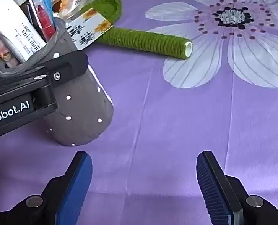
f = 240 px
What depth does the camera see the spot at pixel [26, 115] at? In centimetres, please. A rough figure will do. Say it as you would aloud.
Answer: Twelve centimetres.
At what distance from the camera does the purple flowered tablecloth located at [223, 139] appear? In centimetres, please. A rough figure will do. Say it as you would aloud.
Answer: Seventeen centimetres.
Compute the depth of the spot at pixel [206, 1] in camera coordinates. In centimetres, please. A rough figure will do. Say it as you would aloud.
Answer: Thirty-one centimetres.
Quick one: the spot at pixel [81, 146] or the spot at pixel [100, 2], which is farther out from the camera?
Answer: The spot at pixel [100, 2].
